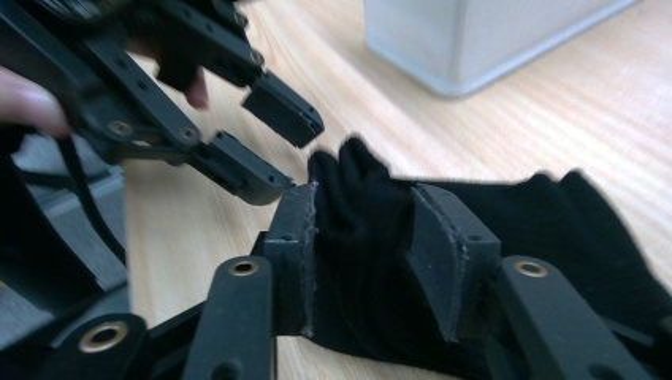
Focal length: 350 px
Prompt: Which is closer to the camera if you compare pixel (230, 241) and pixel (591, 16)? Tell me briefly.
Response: Going with pixel (230, 241).

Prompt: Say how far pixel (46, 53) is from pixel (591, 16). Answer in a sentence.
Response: My estimate is 11.7 in.

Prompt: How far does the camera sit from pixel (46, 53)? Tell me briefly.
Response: Somewhere near 4.3 in.

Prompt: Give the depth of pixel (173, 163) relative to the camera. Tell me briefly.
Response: 5.3 in.

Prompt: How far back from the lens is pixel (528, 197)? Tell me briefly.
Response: 5.9 in, roughly.

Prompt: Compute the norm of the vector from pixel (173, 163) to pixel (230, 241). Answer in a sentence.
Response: I get 2.0 in.

